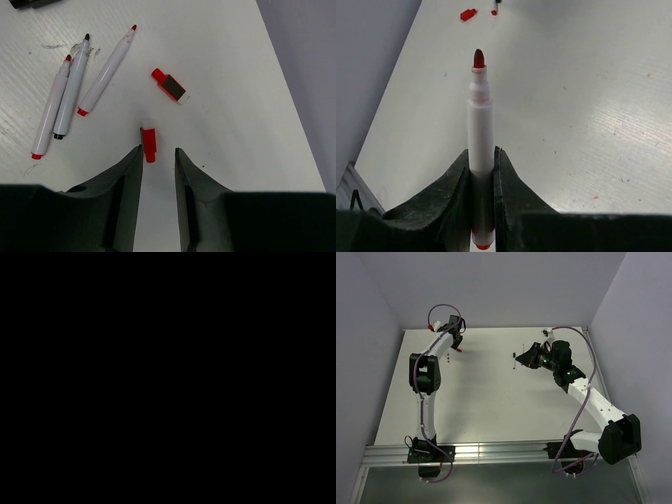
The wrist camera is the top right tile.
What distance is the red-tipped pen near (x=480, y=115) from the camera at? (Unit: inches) About 4.0 in
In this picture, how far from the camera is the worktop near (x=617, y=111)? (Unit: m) About 0.371 m
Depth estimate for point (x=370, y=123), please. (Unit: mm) About 806 mm
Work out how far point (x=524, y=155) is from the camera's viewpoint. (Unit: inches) About 17.5 in
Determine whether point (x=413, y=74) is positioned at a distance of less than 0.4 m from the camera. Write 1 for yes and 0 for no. 0
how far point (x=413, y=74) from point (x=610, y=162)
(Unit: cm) About 49.1 cm
